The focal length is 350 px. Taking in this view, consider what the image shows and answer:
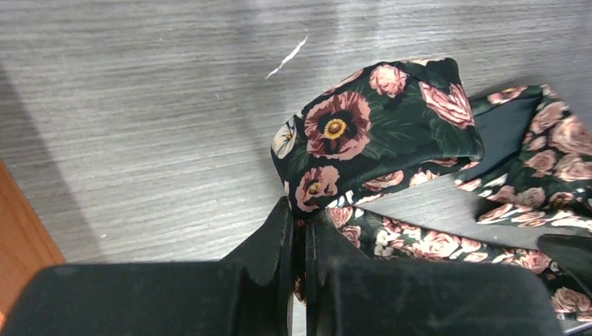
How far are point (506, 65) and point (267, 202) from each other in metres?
0.156

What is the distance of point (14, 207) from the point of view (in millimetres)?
148

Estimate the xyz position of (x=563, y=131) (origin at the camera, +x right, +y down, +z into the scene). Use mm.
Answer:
(173, -24, 220)

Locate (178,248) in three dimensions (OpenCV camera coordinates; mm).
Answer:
(-65, 45, 196)

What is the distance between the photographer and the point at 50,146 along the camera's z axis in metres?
0.149

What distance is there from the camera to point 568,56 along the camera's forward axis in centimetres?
20.2

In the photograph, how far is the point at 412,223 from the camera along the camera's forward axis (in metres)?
0.243

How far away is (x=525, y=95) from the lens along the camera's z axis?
20.5 cm

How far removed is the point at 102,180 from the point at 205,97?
0.062 metres

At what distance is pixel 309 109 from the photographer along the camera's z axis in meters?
0.114

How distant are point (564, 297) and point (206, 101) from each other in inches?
13.95

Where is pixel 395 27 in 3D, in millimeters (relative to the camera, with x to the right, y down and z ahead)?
(48, -67, 163)

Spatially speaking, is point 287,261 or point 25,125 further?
point 25,125

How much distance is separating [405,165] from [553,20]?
16.2 cm

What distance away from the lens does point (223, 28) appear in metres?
0.143

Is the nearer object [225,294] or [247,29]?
[225,294]

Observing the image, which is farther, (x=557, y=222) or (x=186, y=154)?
(x=557, y=222)

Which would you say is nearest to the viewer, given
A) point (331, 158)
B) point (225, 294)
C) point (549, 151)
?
point (225, 294)

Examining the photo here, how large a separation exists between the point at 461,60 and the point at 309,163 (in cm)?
12.6

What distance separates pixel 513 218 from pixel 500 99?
0.105m

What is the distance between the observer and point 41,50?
130mm

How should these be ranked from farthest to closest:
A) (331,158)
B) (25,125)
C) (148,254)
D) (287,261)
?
(148,254)
(25,125)
(331,158)
(287,261)

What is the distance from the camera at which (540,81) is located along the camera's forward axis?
0.207 m
